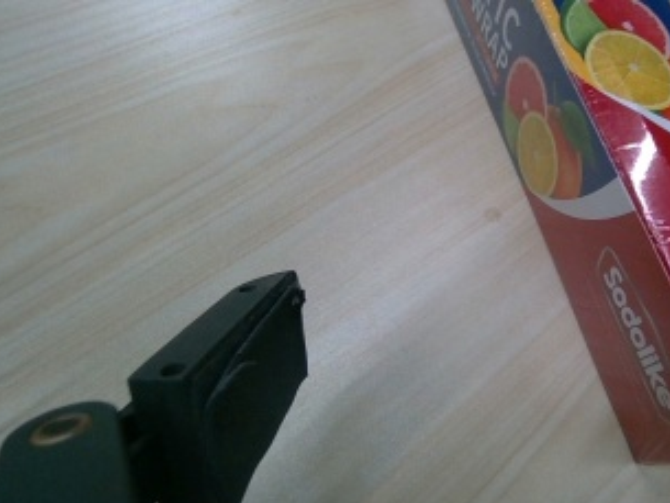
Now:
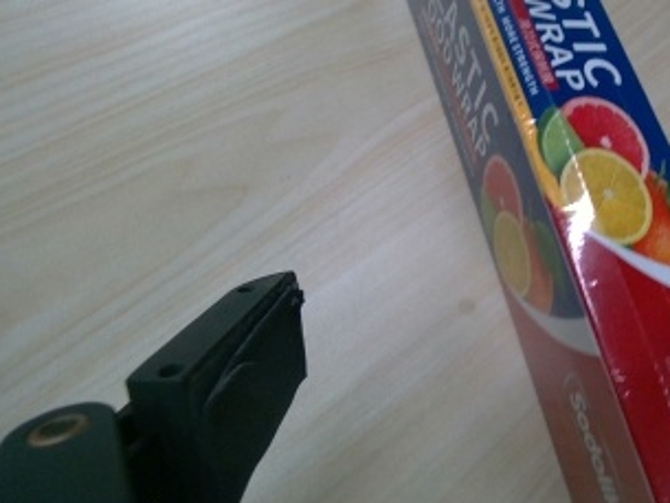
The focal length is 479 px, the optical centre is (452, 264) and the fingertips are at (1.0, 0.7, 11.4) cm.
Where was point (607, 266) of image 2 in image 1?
[637, 128]
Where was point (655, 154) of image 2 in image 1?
out of view
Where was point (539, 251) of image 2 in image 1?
[566, 133]
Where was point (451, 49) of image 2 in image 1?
out of view
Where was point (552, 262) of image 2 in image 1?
[580, 137]
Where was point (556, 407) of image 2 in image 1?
[589, 297]
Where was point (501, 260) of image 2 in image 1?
[526, 166]
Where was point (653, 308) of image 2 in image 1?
out of view
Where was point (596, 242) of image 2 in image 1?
[624, 106]
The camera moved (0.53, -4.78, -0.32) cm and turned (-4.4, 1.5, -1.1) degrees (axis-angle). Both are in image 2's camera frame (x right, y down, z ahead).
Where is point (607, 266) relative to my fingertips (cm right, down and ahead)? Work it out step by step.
In image 1: (637, 128)
Lens distortion: small
Without the rotation = (637, 128) rotated by (4.4, -1.5, 1.1) degrees = (630, 92)
Disparity in y = 92 − 266 = -174 px
Pixels from centre = 92 − 264 = -172 px
Depth = (focal length × move down − pixels from centre × move ahead) / disparity = (479 × (-4.78) − (-172) × (-0.32)) / (-174) = (-2289.62 − 55.04) / (-174) = -2344.66 / (-174) = 13.5 cm
Right of the camera = (x − centre x) × depth / focal length = (607 − 452) × 13.5 / 479 = 4.4 cm
Down from the camera = (y − centre y) × depth / focal length = (266 − 264) × 13.5 / 479 = 0.1 cm
From the fingertips = (right, down, depth) − fingertips = (4.4, 0.1, 13.5) − (1.0, 0.7, 11.4) = (3.4, -0.6, 2.1) cm
Between the fingers? no
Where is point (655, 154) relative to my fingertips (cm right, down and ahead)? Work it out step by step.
In image 1: out of view, so can't triangulate
Depth by eye ≈ 15.2 cm
Right of the camera = (x − centre x) × depth / focal length = (655 − 452) × 15.2 / 479 = 6.4 cm
Down from the camera = (y − centre y) × depth / focal length = (154 − 264) × 15.2 / 479 = -3.5 cm
From the fingertips = (right, down, depth) − fingertips = (6.4, -3.5, 15.2) − (1.0, 0.7, 11.4) = (5.4, -4.2, 3.8) cm
Between the fingers? no
